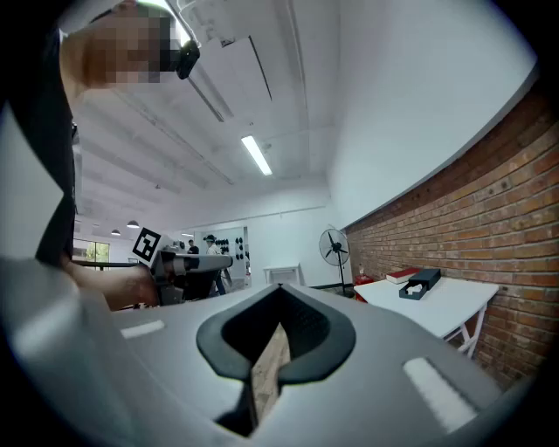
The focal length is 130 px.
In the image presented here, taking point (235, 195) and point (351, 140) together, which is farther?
point (235, 195)

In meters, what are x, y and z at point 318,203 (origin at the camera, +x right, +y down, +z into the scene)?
(0.974, -0.444, 3.483)

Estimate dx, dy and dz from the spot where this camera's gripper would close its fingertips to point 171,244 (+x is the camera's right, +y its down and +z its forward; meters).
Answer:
(-0.219, -0.003, 0.113)

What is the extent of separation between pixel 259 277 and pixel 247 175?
9.789 feet

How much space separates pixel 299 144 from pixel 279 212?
1.832 meters

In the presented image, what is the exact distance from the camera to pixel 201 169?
132.69 inches

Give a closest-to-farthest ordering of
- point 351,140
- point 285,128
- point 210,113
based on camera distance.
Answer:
1. point 351,140
2. point 210,113
3. point 285,128

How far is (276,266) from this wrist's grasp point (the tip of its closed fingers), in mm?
3136

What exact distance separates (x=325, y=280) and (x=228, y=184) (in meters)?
4.181

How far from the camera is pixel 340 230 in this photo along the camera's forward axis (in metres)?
3.066

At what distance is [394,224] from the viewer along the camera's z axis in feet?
3.764

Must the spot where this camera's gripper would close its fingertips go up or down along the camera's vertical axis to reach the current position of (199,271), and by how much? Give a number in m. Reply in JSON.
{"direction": "down", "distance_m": 0.040}

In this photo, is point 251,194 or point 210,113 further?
point 251,194

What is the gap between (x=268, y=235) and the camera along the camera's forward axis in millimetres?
3619

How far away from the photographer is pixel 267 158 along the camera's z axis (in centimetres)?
293.7

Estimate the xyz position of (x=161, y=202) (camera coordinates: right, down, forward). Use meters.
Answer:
(-5.232, -0.743, 4.469)

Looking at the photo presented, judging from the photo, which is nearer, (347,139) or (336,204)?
(347,139)

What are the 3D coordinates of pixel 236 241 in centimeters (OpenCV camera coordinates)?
(-140.6, 64.6, 385.0)

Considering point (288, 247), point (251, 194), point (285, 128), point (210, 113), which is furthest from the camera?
point (251, 194)

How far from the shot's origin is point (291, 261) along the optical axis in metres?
3.355

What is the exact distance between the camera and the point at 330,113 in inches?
68.90

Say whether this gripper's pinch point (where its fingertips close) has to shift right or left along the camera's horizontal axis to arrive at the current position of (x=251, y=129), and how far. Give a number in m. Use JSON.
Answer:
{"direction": "left", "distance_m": 0.584}

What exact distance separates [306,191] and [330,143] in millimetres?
1464

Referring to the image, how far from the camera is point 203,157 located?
2743 mm

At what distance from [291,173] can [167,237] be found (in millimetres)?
3748

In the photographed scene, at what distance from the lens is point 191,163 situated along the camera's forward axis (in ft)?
9.946

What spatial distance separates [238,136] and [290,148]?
3.704 feet
